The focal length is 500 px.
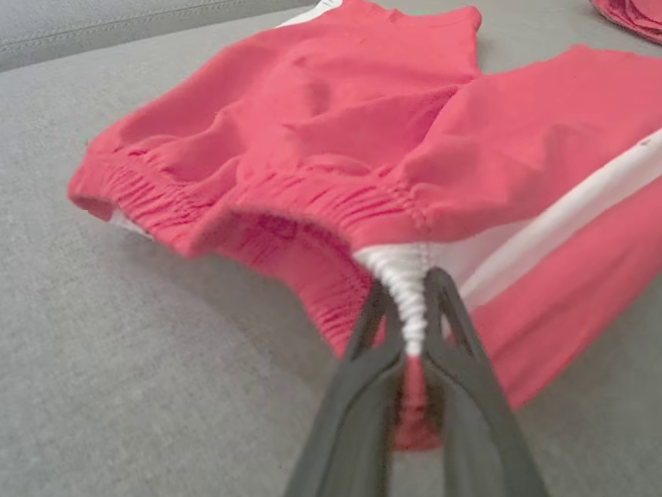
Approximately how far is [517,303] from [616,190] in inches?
2.87

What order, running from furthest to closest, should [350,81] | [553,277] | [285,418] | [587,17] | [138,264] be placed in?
[587,17]
[350,81]
[138,264]
[285,418]
[553,277]

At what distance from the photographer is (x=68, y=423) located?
174 mm

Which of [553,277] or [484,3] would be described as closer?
[553,277]

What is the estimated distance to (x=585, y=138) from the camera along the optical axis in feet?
0.70

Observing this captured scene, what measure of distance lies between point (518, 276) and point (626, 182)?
0.241 feet

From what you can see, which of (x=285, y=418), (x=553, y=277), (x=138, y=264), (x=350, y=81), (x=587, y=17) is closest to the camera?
(x=553, y=277)

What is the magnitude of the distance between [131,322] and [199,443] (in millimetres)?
55

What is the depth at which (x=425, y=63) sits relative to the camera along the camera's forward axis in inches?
11.87

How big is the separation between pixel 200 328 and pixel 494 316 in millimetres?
110

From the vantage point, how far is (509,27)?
38.4 centimetres

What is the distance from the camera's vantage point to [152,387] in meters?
0.18

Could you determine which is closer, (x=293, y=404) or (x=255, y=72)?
(x=293, y=404)

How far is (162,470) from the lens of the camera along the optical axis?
164 mm

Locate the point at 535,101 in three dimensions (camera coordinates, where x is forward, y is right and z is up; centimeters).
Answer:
(25.9, 11.4, 8.2)

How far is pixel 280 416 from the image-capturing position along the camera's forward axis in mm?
173

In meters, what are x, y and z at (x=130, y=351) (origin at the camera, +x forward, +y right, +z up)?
(0.190, -0.070, -0.036)

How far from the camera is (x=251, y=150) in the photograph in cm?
20.7

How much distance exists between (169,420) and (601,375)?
15.8 centimetres

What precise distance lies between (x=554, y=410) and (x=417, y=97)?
160 millimetres

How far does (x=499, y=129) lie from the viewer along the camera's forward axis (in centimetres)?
23.4

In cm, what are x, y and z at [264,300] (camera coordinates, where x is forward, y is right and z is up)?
(20.2, -2.5, -2.0)

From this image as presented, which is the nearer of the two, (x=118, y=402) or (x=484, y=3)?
(x=118, y=402)
